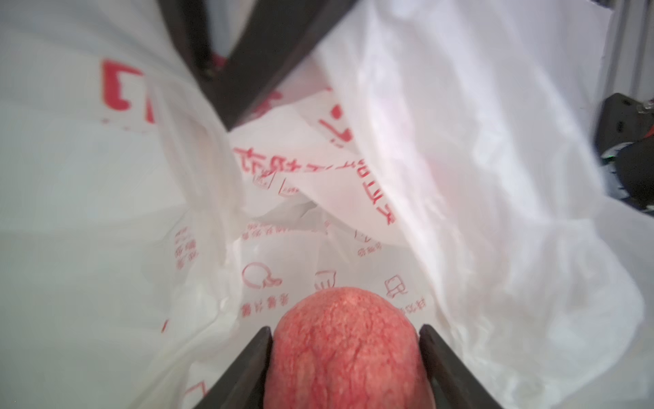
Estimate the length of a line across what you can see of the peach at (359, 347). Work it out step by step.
Actual size ≈ 5.3 cm
Edges: (272, 347), (419, 347)
Size in pixels = 419 - 272 = 147 px
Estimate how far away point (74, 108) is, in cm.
22.5
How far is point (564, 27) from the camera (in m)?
0.28
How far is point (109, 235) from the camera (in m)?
0.20
